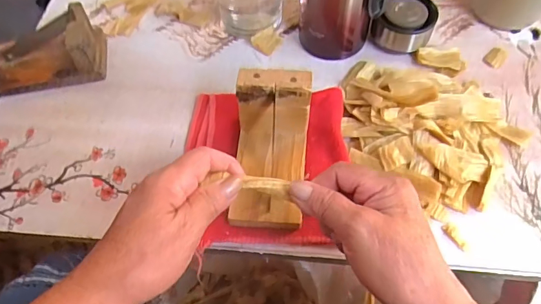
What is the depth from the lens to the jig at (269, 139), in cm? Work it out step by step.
Edges: (274, 69), (264, 227)
Actual size parallel to the image plane ≈ 12.9 cm
Size in the image = √((274 − 264)² + (227 − 69)²) = 158 px
Focal length ≈ 440 px
Depth = focal length × actual size ÷ size in the image = 440 × 12.9 ÷ 158 = 35.9 cm
